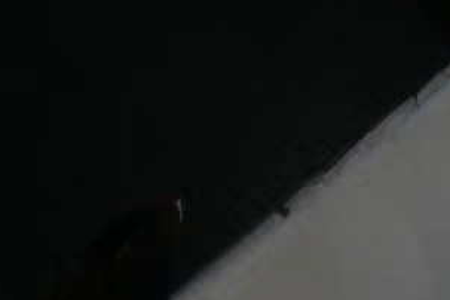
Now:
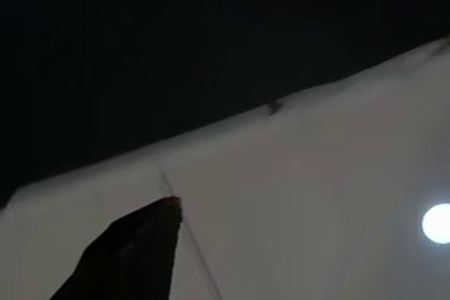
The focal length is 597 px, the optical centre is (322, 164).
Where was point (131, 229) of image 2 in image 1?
on the gripper
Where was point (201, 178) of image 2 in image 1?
out of view
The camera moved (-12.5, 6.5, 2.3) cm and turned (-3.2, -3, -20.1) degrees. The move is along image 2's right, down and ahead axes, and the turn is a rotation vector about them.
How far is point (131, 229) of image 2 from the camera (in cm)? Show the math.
Same point in image 1: it moves with the camera, so can't triangulate
Depth by eye ≈ 9.6 cm
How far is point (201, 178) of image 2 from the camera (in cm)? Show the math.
Same point in image 1: out of view, so can't triangulate
Depth by eye ≈ 67.0 cm
